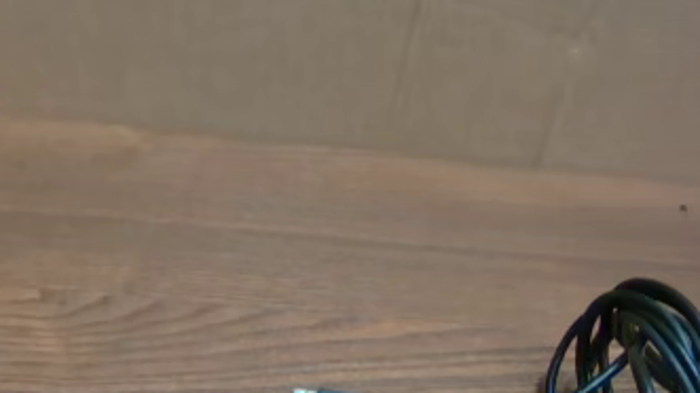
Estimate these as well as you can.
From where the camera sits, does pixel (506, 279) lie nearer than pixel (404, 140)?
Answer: Yes.
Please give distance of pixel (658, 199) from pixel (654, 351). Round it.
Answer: 38 cm.
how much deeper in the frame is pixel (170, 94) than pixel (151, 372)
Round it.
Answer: 26 cm.
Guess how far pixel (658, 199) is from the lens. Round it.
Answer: 65 cm.
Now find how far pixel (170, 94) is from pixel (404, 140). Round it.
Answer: 22 cm.
